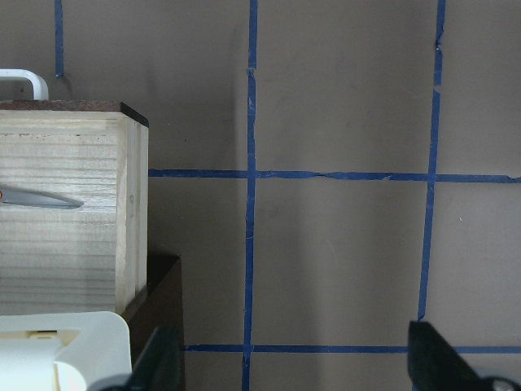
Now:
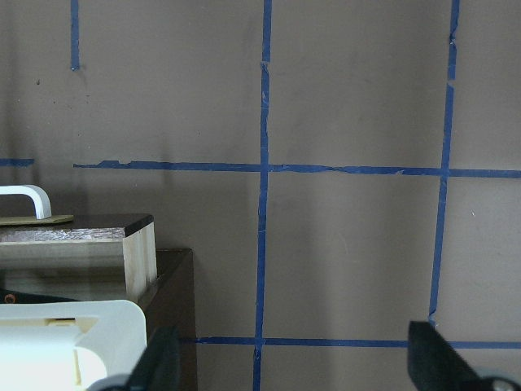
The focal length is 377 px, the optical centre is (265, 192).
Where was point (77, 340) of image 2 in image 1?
[58, 353]
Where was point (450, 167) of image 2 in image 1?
[437, 172]
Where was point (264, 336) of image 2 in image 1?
[252, 343]
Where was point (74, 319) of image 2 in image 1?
[56, 332]
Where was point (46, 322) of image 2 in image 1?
[27, 334]
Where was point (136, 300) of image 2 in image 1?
[123, 309]
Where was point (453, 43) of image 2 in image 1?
[439, 49]
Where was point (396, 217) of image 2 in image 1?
[384, 223]
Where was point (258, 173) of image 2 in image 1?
[245, 180]
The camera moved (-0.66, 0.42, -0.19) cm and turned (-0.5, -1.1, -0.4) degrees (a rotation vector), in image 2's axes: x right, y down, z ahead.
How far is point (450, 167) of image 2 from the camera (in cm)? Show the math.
In image 1: (437, 172)
Lens distortion: small
With the camera's turn undone = (437, 172) rotated by (0.5, 1.1, 0.4) degrees = (446, 170)
Shift in x = 446 - 450 = -4 px, too small to triangulate
Estimated depth: about 49.6 cm
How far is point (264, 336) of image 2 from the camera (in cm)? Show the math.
In image 1: (252, 343)
Lens distortion: small
With the camera's turn undone = (252, 343) rotated by (0.5, 1.1, 0.4) degrees = (258, 339)
Shift in x = 258 - 264 = -6 px, too small to triangulate
Estimated depth: about 52.0 cm
